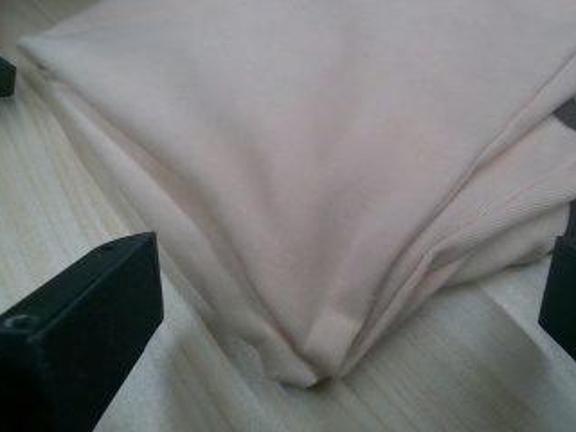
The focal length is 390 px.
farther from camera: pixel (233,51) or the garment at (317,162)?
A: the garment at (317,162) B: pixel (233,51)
B
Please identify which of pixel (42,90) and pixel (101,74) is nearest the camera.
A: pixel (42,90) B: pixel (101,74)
B
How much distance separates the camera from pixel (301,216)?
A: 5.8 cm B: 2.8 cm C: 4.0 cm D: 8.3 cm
D
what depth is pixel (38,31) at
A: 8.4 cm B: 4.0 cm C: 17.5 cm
C
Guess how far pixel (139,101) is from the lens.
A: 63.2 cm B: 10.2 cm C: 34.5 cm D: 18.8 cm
B
